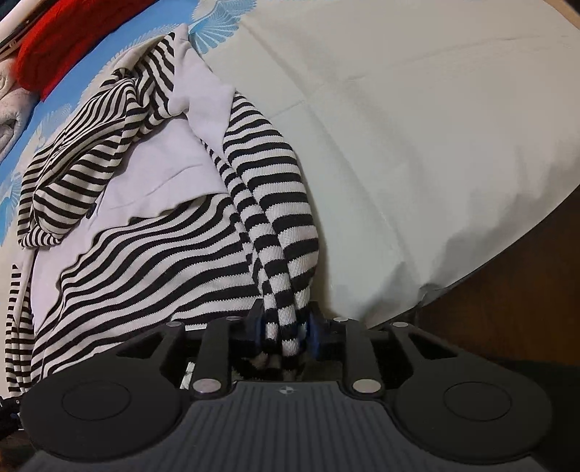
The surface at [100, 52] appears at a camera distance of 0.484 m.
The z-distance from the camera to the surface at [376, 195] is 0.184 m.
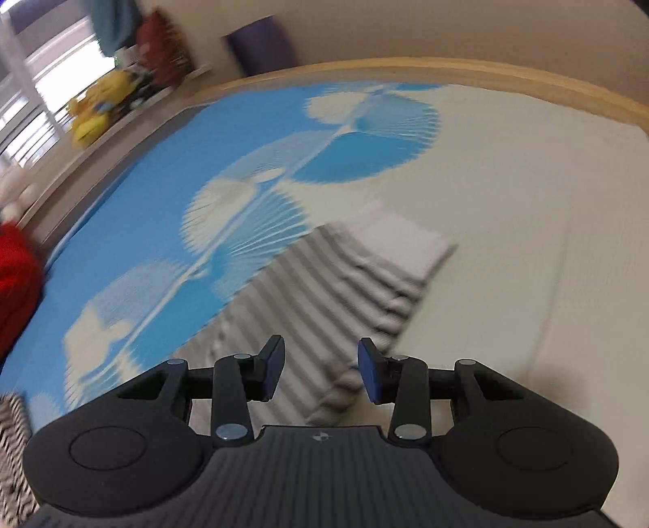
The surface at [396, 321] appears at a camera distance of 0.209 m.
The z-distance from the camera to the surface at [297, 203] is 0.343 m.
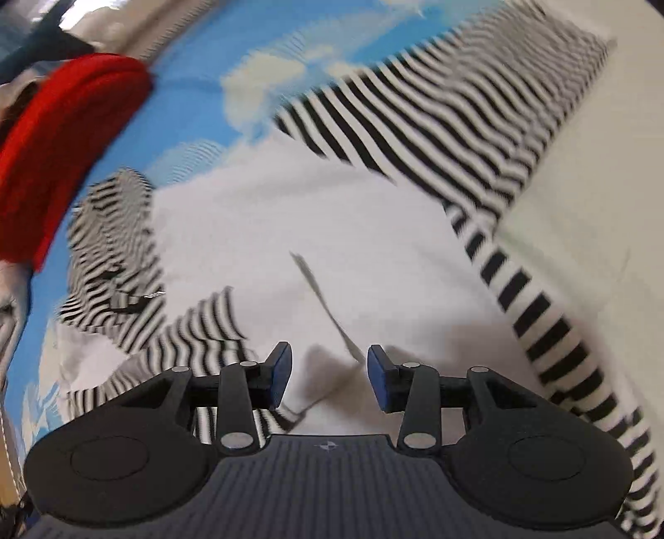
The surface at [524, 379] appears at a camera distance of 0.131 m.
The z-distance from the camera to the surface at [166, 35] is 0.729 m.
